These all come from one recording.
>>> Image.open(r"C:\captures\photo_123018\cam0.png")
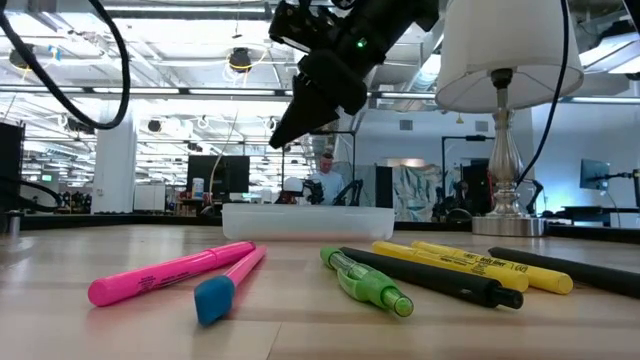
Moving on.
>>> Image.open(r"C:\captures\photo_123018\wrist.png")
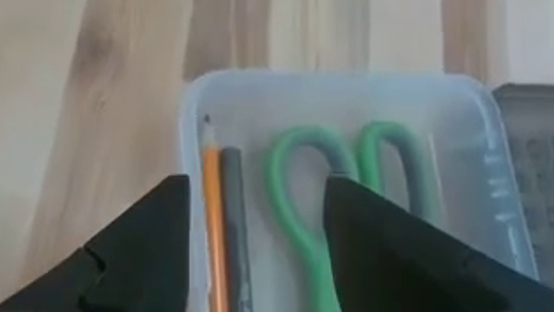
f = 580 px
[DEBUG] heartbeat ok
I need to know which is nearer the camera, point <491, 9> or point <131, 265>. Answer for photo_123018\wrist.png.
point <131, 265>
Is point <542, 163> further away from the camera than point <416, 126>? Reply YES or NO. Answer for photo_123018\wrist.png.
YES
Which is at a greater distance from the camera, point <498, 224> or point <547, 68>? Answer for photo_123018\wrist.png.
point <547, 68>
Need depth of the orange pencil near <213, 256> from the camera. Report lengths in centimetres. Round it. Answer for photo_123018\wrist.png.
21 centimeters
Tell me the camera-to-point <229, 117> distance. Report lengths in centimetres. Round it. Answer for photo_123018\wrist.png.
22 centimeters
